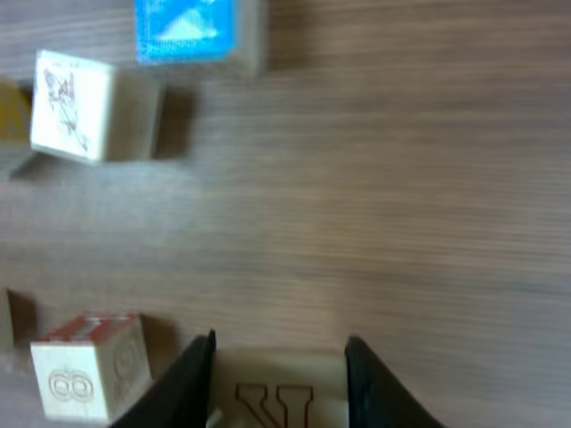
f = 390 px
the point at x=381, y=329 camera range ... 6 in.
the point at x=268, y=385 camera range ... 3 in.
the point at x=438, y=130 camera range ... 5 in.
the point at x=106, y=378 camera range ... 5 in.
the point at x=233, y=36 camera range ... 4 in.
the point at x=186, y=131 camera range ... 6 in.
